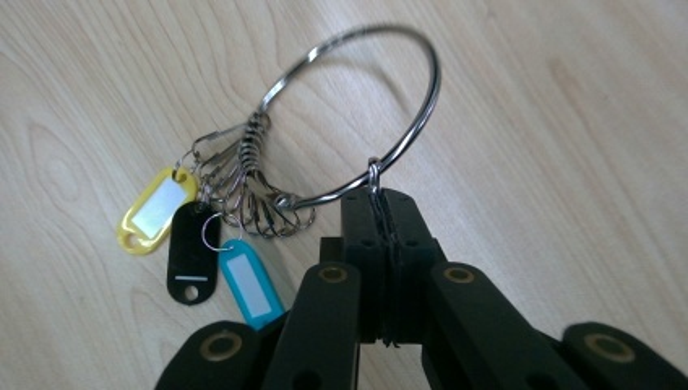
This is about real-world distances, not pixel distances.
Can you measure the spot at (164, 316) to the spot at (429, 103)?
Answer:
15.8 cm or so.
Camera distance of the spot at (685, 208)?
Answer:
15.6 cm from the camera.
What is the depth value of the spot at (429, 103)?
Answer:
Roughly 16.5 cm.
